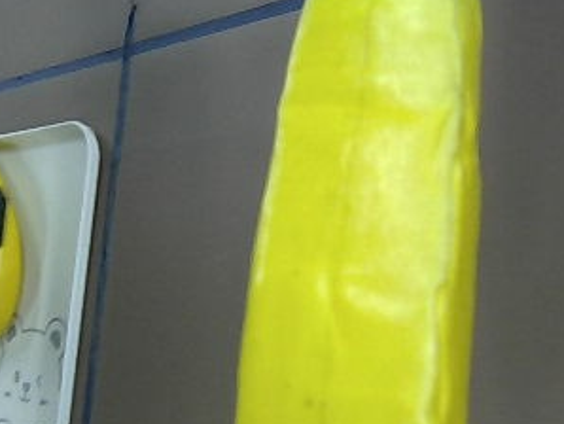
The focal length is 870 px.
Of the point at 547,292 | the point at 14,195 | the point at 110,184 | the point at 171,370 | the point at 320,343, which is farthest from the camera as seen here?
the point at 14,195

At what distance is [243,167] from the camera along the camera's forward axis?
1.860 feet

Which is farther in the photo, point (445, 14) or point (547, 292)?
point (547, 292)

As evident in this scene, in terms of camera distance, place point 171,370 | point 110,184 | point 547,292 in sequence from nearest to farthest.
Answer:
point 547,292 → point 171,370 → point 110,184

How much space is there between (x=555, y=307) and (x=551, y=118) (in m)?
0.09

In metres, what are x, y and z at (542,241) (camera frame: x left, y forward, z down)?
(-0.122, 0.413, 0.014)

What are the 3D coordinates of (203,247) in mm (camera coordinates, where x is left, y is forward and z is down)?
(52, 581, 23)

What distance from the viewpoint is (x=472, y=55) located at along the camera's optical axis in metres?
0.15

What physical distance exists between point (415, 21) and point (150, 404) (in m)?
0.49

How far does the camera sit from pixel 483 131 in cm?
44.5

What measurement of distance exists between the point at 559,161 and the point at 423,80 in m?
0.29

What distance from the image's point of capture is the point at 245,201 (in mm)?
561

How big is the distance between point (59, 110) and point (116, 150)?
9.8 cm

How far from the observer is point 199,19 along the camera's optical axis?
0.62 metres

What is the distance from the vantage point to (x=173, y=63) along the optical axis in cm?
63.7

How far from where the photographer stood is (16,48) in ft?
2.65

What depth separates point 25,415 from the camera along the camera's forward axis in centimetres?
69.3

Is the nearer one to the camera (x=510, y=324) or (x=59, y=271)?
(x=510, y=324)

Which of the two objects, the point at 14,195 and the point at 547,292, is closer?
the point at 547,292

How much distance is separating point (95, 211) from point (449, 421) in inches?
22.66

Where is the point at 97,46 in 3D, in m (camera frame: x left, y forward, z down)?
(0.150, 0.712, -0.135)

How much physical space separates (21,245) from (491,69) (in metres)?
0.45

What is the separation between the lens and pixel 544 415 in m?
0.40
